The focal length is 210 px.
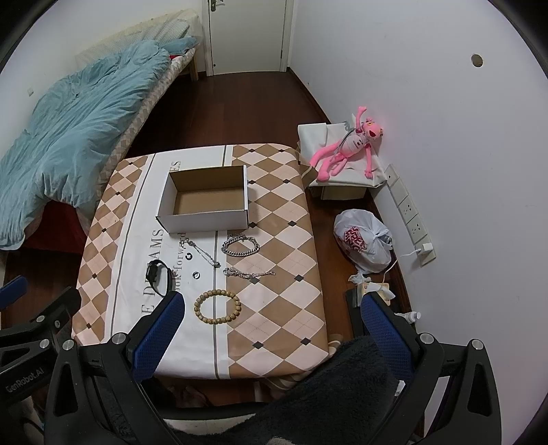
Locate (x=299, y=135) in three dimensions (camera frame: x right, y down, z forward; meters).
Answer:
(0.146, -0.521, 1.037)

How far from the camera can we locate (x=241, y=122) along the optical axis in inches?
54.02

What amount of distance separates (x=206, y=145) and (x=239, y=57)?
154.4 cm

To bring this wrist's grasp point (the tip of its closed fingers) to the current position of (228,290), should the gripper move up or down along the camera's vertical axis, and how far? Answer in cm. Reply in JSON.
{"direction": "down", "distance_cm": 7.2}

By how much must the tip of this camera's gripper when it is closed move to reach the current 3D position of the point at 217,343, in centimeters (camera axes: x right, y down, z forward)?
(-9.9, 16.0, 20.2)

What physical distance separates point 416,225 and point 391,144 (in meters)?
0.360

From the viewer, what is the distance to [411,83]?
1.664 feet

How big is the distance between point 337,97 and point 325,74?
28.7cm

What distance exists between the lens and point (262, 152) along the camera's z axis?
0.564m

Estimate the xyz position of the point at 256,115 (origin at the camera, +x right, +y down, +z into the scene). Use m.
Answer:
(-0.123, -0.895, 1.430)

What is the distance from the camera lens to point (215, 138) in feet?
4.145

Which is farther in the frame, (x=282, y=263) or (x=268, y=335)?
(x=282, y=263)

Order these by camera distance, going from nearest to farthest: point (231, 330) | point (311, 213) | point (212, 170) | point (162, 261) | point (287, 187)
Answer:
point (231, 330) → point (162, 261) → point (212, 170) → point (287, 187) → point (311, 213)

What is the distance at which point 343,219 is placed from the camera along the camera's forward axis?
0.897 meters

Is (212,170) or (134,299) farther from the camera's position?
(212,170)

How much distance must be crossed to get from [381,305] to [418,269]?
31.59 inches

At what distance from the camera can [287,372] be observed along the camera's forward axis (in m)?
0.314

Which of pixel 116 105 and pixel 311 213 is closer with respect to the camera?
pixel 116 105

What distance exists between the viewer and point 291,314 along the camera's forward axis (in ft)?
1.199

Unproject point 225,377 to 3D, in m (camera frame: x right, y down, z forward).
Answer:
(-0.084, 0.260, 0.309)

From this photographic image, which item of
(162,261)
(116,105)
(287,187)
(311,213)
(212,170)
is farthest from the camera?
(311,213)

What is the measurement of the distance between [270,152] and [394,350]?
57.2 centimetres

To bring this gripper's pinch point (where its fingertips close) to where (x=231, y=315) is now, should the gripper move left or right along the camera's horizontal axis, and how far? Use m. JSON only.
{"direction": "left", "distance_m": 0.074}

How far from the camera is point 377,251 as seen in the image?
2.532 feet

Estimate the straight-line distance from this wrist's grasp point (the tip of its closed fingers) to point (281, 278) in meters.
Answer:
0.275

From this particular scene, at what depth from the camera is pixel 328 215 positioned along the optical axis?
1.005 meters

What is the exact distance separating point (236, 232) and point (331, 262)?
1.897ft
